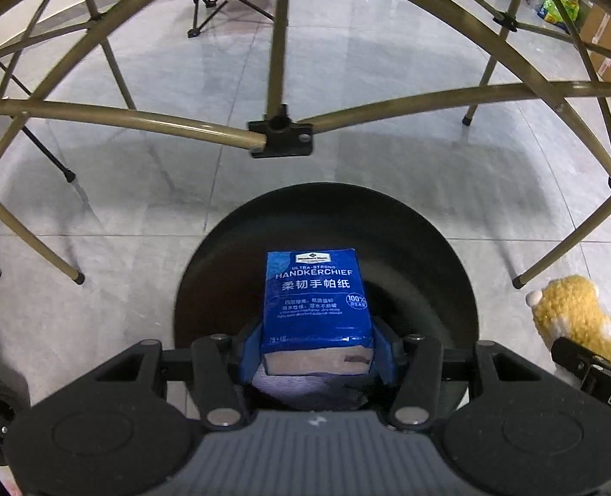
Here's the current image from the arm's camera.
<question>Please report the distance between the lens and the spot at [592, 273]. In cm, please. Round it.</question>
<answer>51 centimetres.</answer>
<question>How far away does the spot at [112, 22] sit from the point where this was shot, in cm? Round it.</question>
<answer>13 centimetres.</answer>
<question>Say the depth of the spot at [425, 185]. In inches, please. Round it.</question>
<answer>24 inches.</answer>
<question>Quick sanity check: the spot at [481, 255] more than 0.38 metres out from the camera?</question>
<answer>Yep.</answer>
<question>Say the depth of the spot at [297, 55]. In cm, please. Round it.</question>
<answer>81 centimetres.</answer>
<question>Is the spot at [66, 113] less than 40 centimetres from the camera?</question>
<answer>Yep.</answer>
